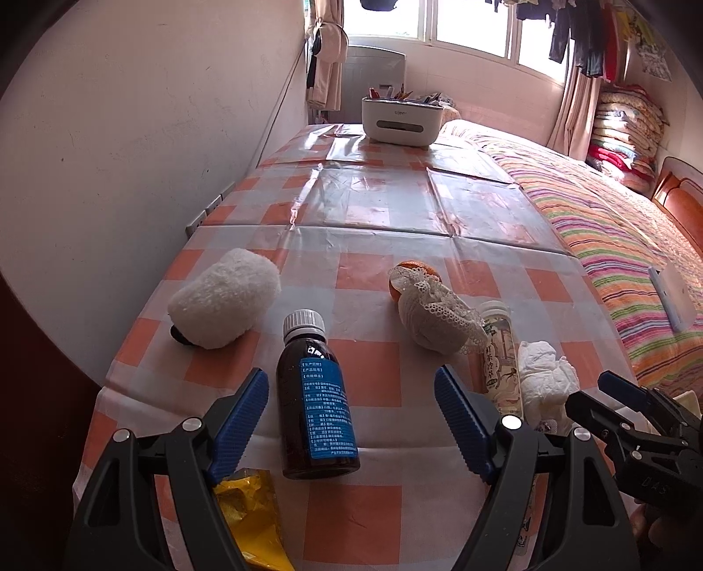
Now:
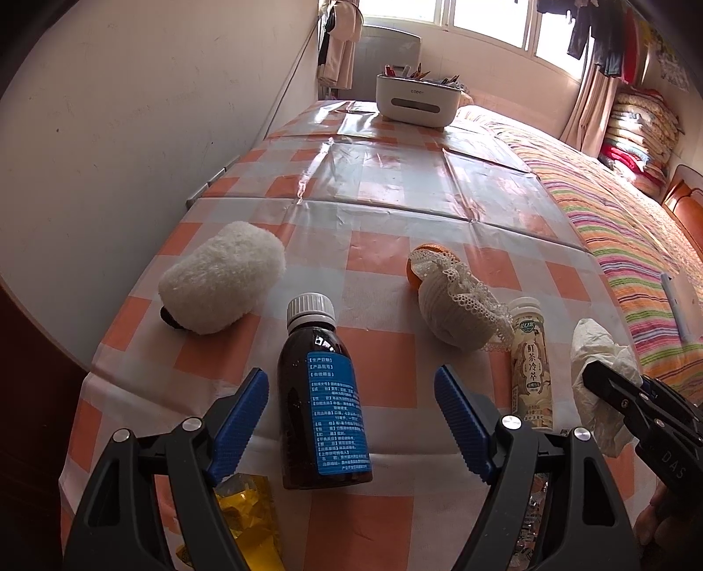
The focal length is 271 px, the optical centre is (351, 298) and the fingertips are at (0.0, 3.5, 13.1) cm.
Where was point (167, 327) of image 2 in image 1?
[177, 344]
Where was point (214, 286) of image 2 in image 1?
[219, 306]
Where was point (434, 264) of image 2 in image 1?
[407, 279]
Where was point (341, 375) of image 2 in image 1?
[330, 376]
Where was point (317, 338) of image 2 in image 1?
[309, 348]
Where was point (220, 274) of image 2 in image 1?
[224, 295]
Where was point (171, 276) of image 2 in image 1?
[180, 298]
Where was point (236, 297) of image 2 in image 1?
[238, 315]
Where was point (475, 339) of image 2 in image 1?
[451, 343]
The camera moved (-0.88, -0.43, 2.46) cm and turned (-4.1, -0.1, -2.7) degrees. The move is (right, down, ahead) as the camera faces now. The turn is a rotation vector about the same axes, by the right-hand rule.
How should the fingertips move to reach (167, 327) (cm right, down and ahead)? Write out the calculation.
Match in image 1: (177, 344)
Lens distortion: too large to triangulate
Estimated depth ~ 17.9 cm
Right of the camera ~ -14.7 cm
Down from the camera ~ 2.3 cm
Offset = (right, down, depth) - fingertips = (-14.7, 2.3, 17.9) - (0.0, 3.5, 13.1) = (-14.7, -1.2, 4.8) cm
If I closed now, would that point be between the fingertips? no
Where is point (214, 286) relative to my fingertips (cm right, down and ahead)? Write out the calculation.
Match in image 1: (219, 306)
Lens distortion: small
With the camera's turn undone = (219, 306) rotated by (4.1, 0.1, 2.7) degrees = (220, 280)
Parallax in x = 220 - 214 = 6 px, too small to triangulate
Estimated depth ~ 15.4 cm
Right of the camera ~ -8.6 cm
Down from the camera ~ -0.8 cm
Offset = (right, down, depth) - fingertips = (-8.6, -0.8, 15.4) - (0.0, 3.5, 13.1) = (-8.6, -4.3, 2.3) cm
If I closed now, would that point be between the fingertips? no
